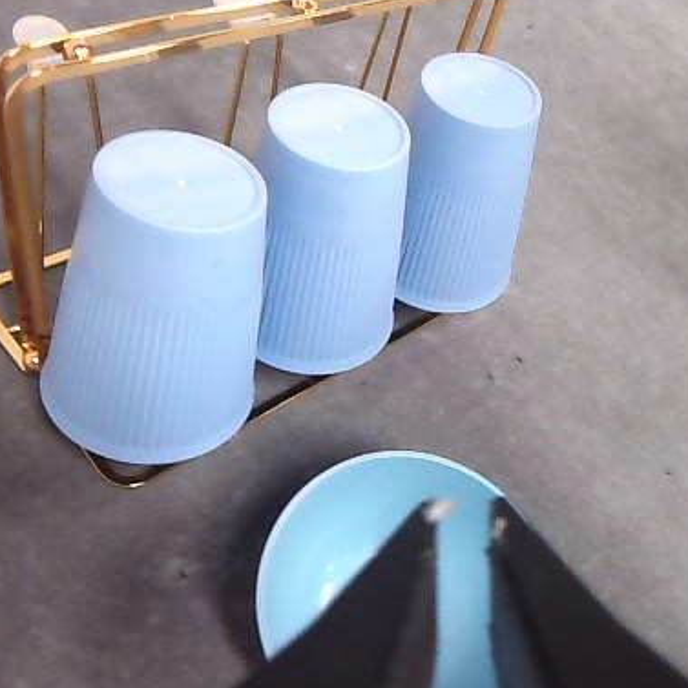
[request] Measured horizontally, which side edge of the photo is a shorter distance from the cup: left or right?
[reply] Left
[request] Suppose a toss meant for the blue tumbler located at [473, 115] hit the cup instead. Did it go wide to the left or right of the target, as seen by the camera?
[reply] Left
